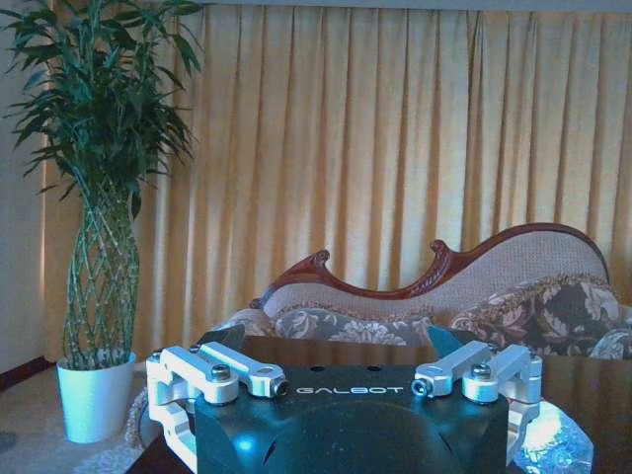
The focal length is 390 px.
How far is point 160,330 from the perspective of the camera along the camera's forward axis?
7.979ft

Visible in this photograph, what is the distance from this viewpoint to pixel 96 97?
1.644m

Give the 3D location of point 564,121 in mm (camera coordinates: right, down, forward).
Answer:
(1506, -729, 2363)

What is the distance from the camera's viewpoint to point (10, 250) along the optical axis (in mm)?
2226

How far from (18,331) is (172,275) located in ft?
3.104

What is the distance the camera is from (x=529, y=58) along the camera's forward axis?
236.1cm

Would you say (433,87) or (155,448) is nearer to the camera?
(155,448)

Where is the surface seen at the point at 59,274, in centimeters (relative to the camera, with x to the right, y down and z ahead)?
(-165.1, 21.0, 246.8)

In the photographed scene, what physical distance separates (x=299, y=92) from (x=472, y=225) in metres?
1.345

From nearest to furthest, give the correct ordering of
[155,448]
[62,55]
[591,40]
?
[155,448] < [62,55] < [591,40]

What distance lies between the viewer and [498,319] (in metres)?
1.598

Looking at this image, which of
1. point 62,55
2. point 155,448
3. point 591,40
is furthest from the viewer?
point 591,40

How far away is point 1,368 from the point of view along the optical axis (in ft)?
7.234

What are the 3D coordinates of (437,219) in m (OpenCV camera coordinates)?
(0.734, -0.132, 2.383)

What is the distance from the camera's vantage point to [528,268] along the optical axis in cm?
177.8

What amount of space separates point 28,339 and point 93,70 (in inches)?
68.42

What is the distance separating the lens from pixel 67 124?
1.656 meters

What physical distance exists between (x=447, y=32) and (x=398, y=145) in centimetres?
74.4

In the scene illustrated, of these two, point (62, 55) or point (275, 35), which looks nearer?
point (62, 55)

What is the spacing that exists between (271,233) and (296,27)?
50.42 inches

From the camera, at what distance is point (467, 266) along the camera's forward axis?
1877mm

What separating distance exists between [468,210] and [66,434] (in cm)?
242.8

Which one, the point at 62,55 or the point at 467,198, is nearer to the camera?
the point at 62,55
